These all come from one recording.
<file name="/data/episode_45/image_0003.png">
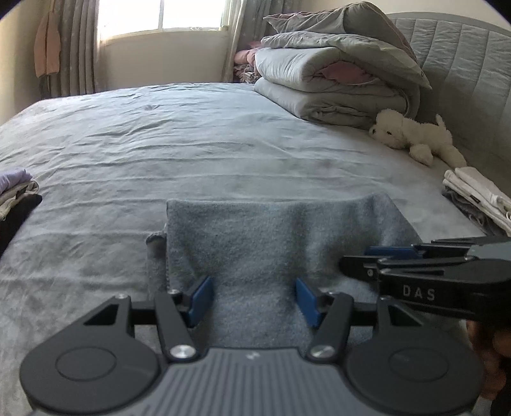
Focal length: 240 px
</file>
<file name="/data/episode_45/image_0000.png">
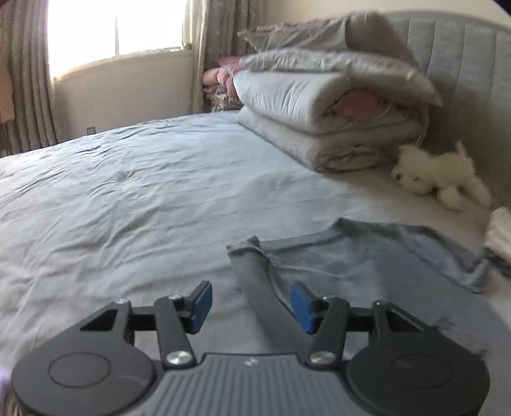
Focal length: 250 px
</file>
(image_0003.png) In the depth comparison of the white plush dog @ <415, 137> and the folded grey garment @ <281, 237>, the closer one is the folded grey garment.
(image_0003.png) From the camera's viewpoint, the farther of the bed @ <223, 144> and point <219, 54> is point <219, 54>.
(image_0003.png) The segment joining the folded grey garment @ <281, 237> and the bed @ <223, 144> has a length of 28.8cm.
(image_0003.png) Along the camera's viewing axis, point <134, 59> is 170.8cm out.
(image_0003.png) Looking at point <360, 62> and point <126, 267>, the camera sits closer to point <126, 267>.
